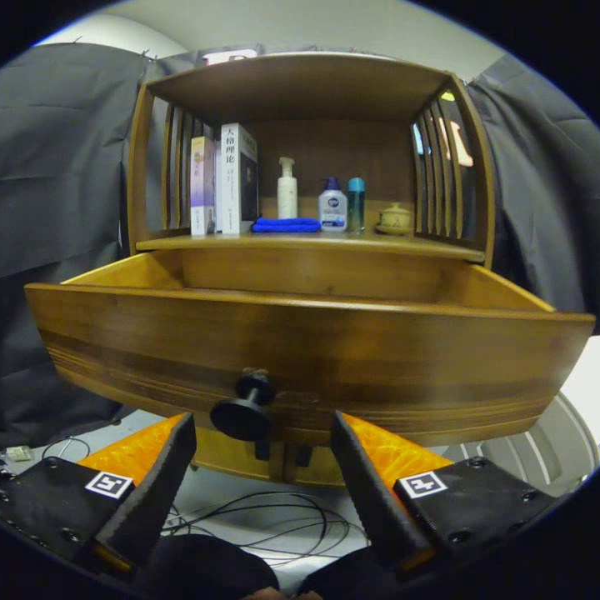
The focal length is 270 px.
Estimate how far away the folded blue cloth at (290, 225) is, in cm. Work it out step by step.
True size ≈ 13.8 cm
Edges: (252, 225), (321, 225)
Size in pixels = 321 − 252 = 69 px
Depth = focal length × true size / size in pixels = 270 × 13.8 / 69 = 54.0 cm
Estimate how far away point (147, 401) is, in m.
0.233
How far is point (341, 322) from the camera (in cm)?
15.2
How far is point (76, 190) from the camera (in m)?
0.712
